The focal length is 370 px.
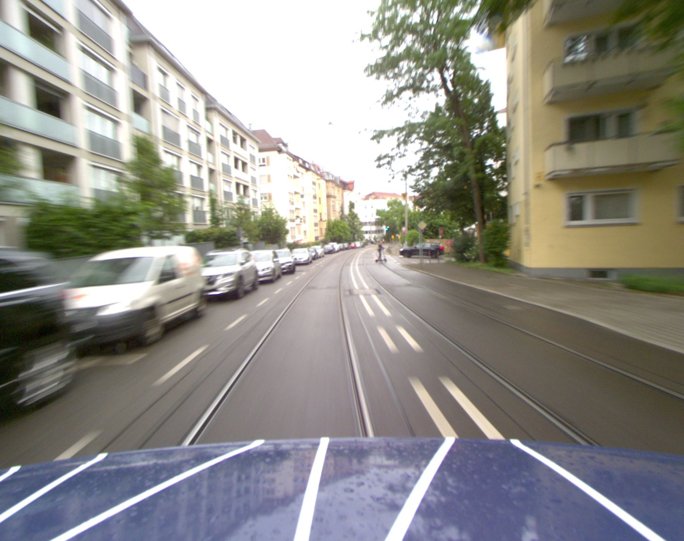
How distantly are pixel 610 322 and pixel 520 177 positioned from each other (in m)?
13.3

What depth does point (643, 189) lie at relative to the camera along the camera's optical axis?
13758 millimetres

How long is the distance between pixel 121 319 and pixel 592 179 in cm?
1583

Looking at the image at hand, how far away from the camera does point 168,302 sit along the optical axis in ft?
23.8

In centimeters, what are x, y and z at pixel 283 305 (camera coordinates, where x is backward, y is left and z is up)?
(-1108, 181, -104)

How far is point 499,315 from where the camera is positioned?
931 cm

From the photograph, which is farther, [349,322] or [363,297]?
[363,297]

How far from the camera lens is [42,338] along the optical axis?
394 cm

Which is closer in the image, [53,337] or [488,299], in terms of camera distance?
[53,337]

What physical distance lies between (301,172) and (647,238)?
6163cm

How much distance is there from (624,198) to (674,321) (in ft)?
27.3

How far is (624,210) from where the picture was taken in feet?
47.1

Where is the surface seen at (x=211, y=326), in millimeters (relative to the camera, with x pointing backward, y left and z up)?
(-8488, 3041, -1291)

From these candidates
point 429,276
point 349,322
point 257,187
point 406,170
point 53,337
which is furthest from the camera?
point 257,187

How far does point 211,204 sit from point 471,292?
1013 inches

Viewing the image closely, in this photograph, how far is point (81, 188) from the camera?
16227 millimetres

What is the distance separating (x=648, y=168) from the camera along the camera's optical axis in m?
12.6

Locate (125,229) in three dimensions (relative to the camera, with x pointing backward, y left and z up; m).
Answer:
(-12.30, 7.46, 1.40)

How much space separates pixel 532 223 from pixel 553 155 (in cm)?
277

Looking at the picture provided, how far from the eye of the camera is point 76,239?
12491 millimetres

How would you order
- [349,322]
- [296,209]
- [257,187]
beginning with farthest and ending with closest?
[296,209]
[257,187]
[349,322]

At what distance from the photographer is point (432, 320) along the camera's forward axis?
29.1ft

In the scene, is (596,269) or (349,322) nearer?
(349,322)
